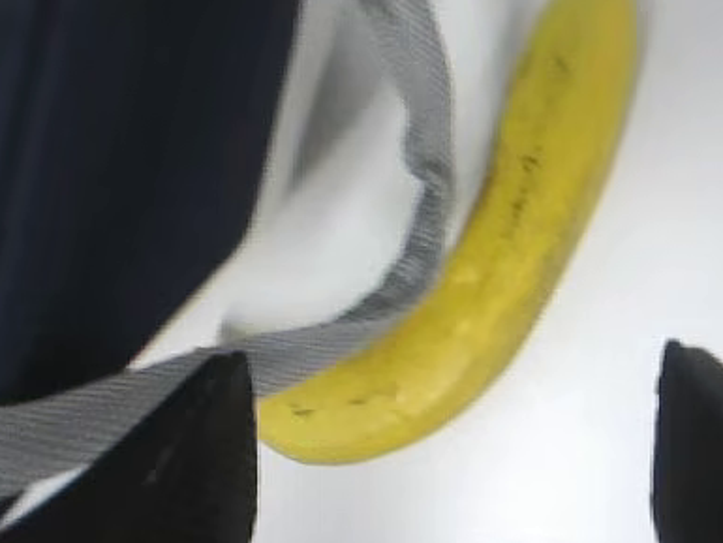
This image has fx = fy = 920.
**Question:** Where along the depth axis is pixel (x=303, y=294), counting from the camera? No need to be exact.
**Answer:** 0.38 metres

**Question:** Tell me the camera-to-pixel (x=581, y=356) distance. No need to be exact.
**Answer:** 0.33 metres

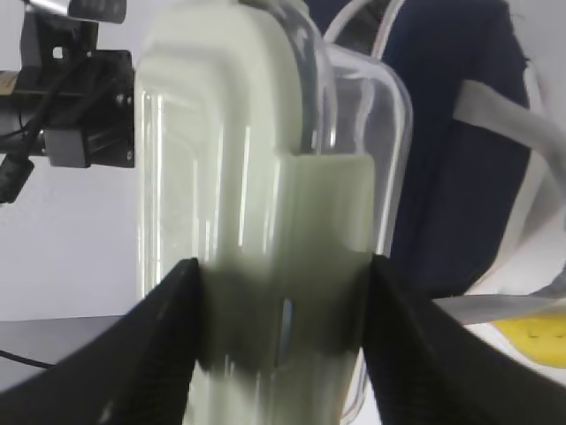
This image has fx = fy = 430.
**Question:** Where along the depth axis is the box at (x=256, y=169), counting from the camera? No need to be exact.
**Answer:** 0.09 metres

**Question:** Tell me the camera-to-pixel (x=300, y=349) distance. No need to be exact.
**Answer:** 0.10 metres

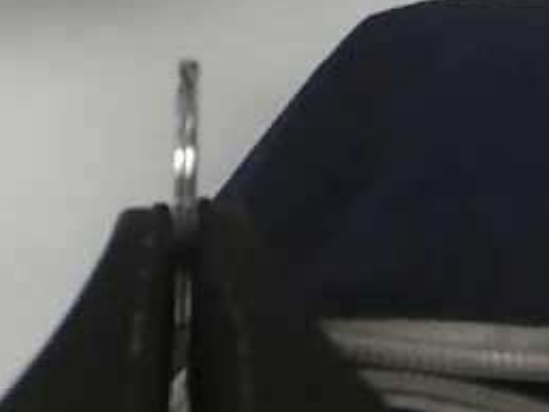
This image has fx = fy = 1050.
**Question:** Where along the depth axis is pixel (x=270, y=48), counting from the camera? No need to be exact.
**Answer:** 0.49 metres

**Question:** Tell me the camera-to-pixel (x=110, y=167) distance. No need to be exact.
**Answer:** 0.44 metres

